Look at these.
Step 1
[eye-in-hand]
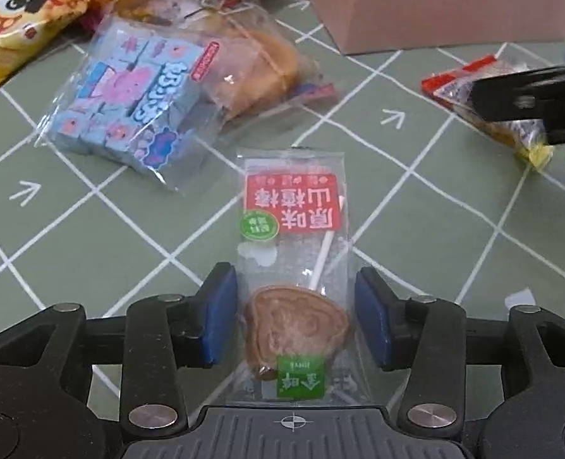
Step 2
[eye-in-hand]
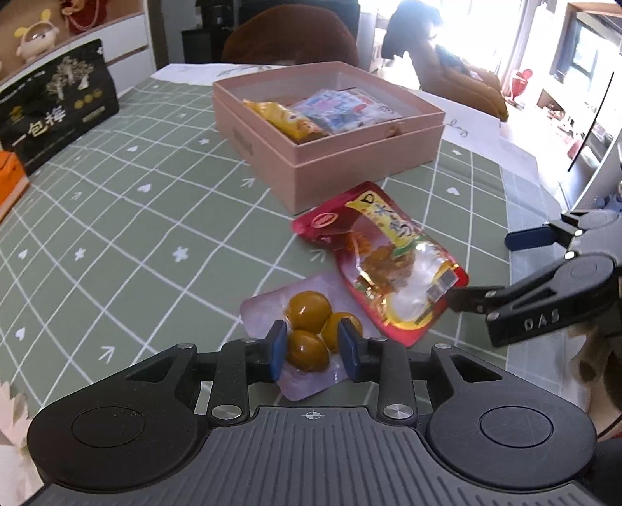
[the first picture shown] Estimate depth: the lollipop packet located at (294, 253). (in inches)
roughly 5.8 inches
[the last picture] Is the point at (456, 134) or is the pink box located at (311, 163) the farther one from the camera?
the point at (456, 134)
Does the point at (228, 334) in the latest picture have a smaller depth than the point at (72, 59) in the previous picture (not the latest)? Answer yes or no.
yes
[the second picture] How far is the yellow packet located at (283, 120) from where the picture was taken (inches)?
roughly 9.1 inches
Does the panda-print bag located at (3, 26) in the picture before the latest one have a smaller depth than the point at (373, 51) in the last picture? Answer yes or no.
yes
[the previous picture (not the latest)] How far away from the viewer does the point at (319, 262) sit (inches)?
roughly 5.7 inches
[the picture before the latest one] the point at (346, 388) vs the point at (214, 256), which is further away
the point at (214, 256)
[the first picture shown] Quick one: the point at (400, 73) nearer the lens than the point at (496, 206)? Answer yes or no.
no
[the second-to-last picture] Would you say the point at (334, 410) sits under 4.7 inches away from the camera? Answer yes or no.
yes
